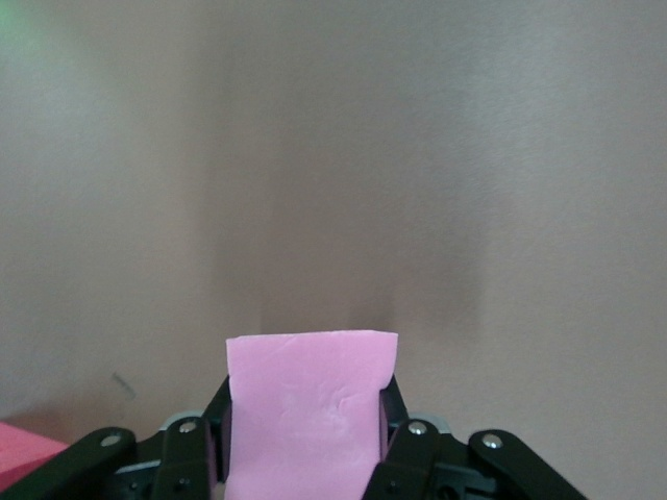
Question: In this picture, how far from the camera is the pale pink cube near x=309, y=406 in millimetres? Answer in JSON.
Answer: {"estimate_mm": 137}

Question: In this picture, how far from the camera is pixel x=49, y=53 in millimetres? Answer in JSON.
Answer: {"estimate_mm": 283}

Question: In this picture, how far from the camera is pixel x=197, y=232 in millimetres? Answer in JSON.
Answer: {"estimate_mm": 240}

Question: In this picture, how far from the camera is pixel x=359, y=197 in millimetres? Answer in JSON.
Answer: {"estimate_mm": 223}

Question: In this picture, how far from the camera is pixel x=229, y=327 in millimetres? Answer in JSON.
Answer: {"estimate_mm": 228}

Question: In this picture, how far from the camera is pixel x=620, y=274 in millimetres? Answer in JSON.
Answer: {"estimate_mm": 192}

Question: Which is closer: pixel x=299, y=385, pixel x=337, y=134? Answer in JSON.
Answer: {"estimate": "pixel x=299, y=385"}

Question: Distance of the pale pink cube near x=309, y=406 relative to pixel x=359, y=197 in millimetres? Answer in JSON.
Answer: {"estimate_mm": 122}

